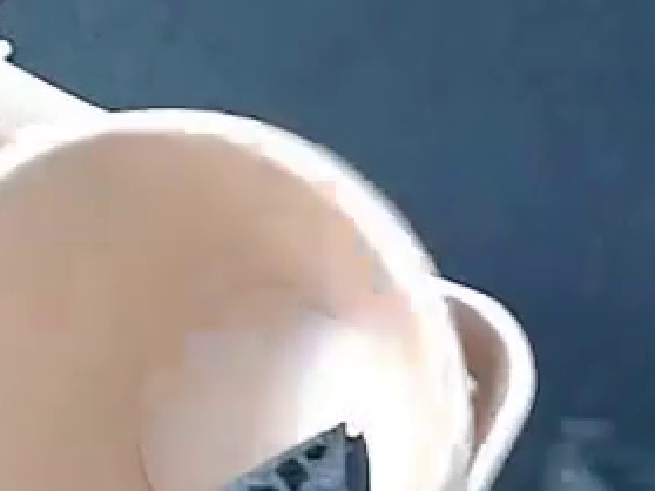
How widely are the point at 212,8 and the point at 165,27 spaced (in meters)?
0.02

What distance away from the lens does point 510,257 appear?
35.3cm

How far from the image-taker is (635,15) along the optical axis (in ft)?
1.26

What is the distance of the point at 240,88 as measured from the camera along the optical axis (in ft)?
1.28

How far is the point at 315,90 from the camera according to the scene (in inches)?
15.28

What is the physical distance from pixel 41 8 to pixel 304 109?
0.11 metres

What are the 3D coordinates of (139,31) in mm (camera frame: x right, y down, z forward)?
(-69, -79, 406)

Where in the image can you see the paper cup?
(170, 341)

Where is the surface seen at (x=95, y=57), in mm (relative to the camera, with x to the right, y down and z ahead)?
(-84, -68, 404)

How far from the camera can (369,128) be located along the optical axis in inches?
14.95

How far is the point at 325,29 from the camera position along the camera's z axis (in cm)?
39.8

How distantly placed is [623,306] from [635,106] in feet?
0.25

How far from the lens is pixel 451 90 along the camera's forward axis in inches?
15.03

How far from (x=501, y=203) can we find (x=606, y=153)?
4.1cm

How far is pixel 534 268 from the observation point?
35.0 centimetres
